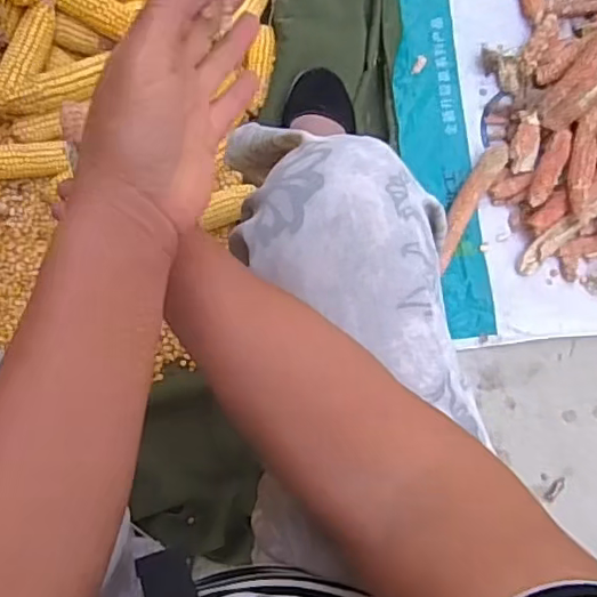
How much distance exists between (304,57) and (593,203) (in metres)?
0.423

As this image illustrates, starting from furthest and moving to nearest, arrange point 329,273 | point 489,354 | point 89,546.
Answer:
point 489,354
point 329,273
point 89,546

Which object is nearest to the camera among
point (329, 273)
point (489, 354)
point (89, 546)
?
point (89, 546)

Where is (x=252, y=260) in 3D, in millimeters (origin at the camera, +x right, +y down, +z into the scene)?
(-32, -23, 412)

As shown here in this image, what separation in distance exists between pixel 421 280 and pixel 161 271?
0.513 feet

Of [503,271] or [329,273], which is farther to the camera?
[503,271]

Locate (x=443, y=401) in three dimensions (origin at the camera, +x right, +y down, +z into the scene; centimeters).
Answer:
(8.1, 6.1, 39.4)

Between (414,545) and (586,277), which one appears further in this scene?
(586,277)

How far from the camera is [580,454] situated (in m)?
0.901

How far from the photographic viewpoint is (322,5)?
2.950ft

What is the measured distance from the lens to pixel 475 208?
91.2 centimetres

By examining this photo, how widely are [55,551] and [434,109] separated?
2.734 ft

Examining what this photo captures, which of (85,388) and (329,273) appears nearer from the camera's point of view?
(85,388)

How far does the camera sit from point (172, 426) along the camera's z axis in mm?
840

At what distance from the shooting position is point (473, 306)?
0.914m

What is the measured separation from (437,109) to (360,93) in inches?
4.92

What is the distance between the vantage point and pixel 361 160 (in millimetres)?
397

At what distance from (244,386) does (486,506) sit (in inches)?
5.26

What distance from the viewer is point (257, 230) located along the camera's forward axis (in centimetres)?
40.6

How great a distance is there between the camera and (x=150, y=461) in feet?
2.683

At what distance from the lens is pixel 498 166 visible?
0.922m

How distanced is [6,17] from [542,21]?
71.1cm

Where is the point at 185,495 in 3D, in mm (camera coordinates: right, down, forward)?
(-153, 261, 835)
